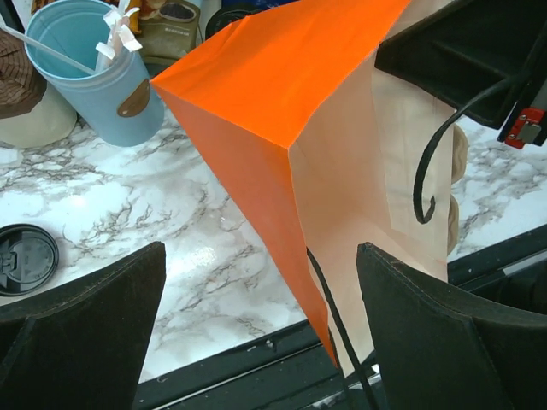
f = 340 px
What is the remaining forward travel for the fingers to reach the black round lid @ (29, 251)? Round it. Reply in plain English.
The approach-axis offset between the TCP and the black round lid @ (29, 251) is 15 cm.
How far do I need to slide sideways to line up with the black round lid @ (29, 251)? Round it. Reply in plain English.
The side-to-side move that centers the gripper on the black round lid @ (29, 251) is 31 cm to the left.
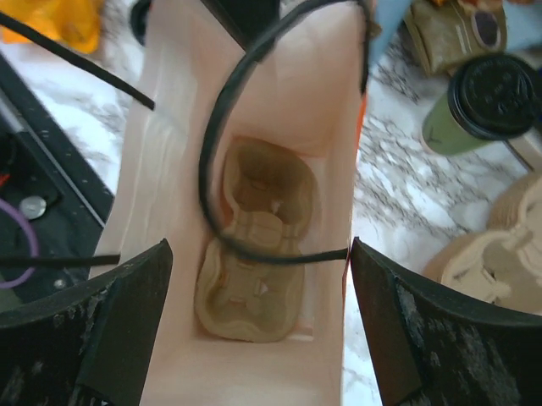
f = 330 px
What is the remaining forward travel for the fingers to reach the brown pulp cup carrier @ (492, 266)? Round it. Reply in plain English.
The approach-axis offset between the TCP and the brown pulp cup carrier @ (492, 266) is 9 cm.
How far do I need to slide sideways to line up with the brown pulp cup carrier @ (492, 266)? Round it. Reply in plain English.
The side-to-side move that centers the gripper on the brown pulp cup carrier @ (492, 266) is 24 cm to the right.
